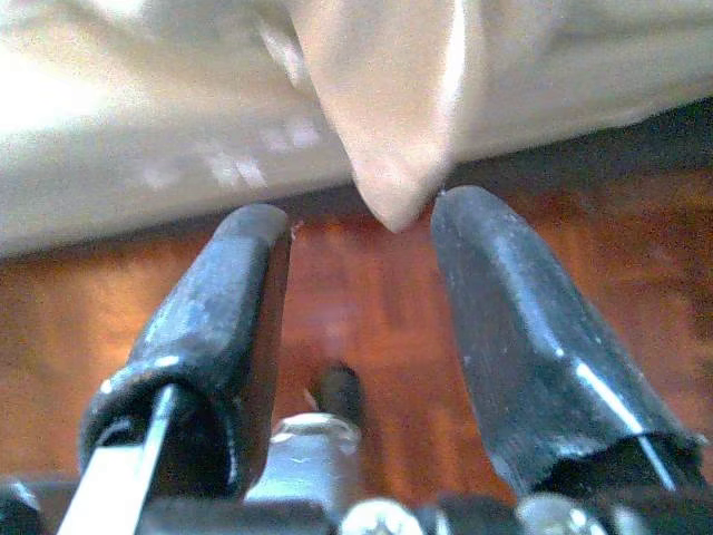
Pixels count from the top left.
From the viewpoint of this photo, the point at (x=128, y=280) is six hundred eighty-three millimetres away.
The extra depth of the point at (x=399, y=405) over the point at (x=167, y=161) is three hundred fifty-five millimetres.
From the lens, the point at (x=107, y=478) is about fifty-three millimetres away.
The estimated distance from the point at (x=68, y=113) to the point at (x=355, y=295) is four hundred sixty-one millimetres.
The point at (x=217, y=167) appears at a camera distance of three hundred fifty-five millimetres.
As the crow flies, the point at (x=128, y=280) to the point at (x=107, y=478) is seven hundred five millimetres.
